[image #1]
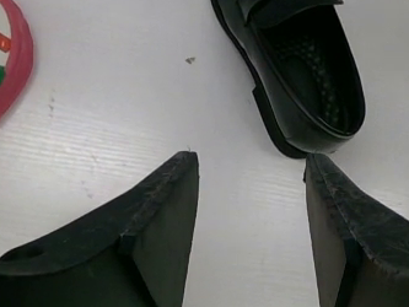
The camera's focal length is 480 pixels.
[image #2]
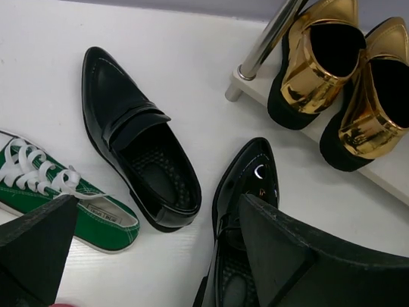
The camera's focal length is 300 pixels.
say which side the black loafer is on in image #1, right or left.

Right

